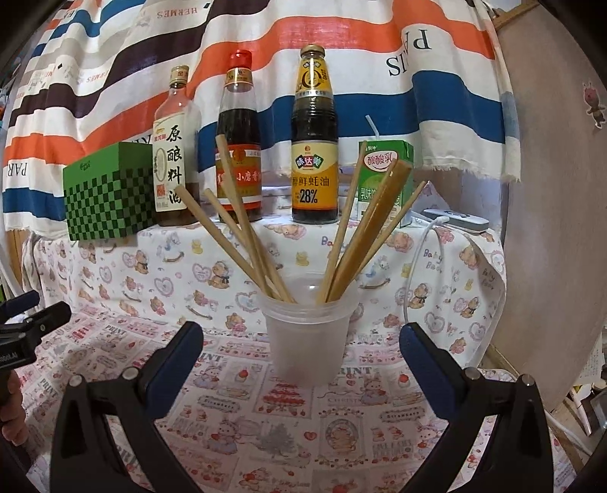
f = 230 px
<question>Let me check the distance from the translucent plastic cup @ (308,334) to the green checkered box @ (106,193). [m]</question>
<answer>Approx. 0.315 m.</answer>
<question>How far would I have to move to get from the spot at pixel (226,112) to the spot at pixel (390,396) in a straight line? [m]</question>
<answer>Approx. 0.382 m.</answer>
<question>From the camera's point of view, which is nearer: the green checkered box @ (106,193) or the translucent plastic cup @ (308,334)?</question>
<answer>The translucent plastic cup.</answer>
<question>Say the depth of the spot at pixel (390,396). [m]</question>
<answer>Approx. 0.188 m.</answer>
